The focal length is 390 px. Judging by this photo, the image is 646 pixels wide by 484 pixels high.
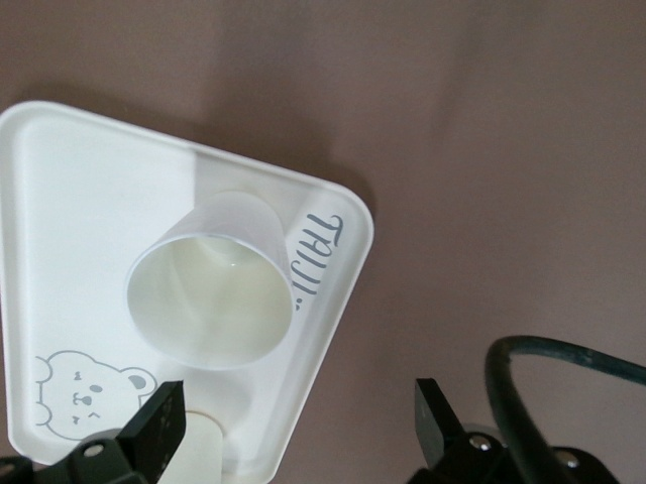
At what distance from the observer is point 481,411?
34.4cm

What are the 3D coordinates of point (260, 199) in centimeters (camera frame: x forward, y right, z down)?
(24.0, -3.9, -2.7)

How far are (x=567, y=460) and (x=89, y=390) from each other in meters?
0.337

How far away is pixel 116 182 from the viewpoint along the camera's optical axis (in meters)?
0.231

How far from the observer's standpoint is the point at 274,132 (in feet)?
0.743

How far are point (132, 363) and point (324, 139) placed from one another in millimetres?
225

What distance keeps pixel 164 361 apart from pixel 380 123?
236 millimetres

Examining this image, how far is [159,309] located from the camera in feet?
0.602

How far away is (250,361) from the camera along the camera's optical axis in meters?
0.184

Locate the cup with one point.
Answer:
(214, 294)

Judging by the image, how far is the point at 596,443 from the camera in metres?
0.369

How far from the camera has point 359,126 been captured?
0.743 feet

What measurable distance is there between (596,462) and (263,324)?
5.56 inches

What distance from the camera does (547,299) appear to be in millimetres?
290

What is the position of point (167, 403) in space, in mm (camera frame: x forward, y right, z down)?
(133, -54, 55)

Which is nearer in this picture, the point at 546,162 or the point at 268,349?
the point at 268,349

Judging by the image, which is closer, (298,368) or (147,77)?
(147,77)

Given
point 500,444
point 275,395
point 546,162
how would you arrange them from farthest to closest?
1. point 275,395
2. point 546,162
3. point 500,444
